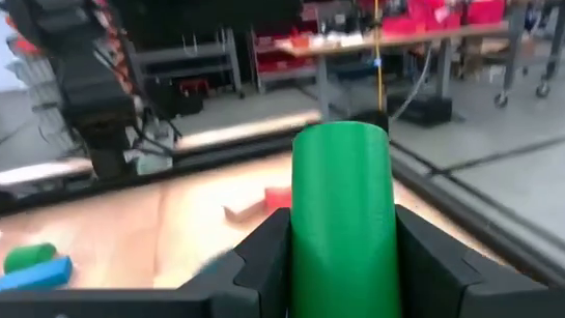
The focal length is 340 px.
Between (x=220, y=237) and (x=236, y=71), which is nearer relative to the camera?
(x=220, y=237)

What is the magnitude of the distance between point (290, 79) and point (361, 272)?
4188 mm

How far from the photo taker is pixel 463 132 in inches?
100.80

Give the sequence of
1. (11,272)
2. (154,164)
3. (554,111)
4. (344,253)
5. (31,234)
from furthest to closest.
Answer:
(554,111)
(154,164)
(31,234)
(11,272)
(344,253)

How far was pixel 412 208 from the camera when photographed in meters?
0.368

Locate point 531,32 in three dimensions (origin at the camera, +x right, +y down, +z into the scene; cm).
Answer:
(262.6, -133.7, 337.0)

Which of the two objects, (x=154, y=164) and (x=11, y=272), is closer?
(x=11, y=272)

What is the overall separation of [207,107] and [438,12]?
2474mm

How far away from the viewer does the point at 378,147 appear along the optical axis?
9.2 cm

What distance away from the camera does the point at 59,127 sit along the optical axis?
2.367m

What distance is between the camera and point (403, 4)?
2760 mm

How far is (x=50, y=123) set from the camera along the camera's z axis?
2.335 meters

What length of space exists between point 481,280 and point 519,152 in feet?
8.607

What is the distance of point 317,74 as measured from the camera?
9.050 ft

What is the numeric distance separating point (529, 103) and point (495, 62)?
853 millimetres

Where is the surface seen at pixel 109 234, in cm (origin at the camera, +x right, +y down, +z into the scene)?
(-20.1, 8.8, 39.8)

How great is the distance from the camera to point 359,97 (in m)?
3.169

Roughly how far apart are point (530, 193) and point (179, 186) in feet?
6.431

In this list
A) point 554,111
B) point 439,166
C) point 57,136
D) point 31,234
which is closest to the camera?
point 31,234

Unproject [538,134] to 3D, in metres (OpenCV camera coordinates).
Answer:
(1.913, -0.187, 2.378)

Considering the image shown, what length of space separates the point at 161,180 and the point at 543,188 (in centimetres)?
206.1

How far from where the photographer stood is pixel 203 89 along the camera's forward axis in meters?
4.074

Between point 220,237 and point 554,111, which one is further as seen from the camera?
point 554,111
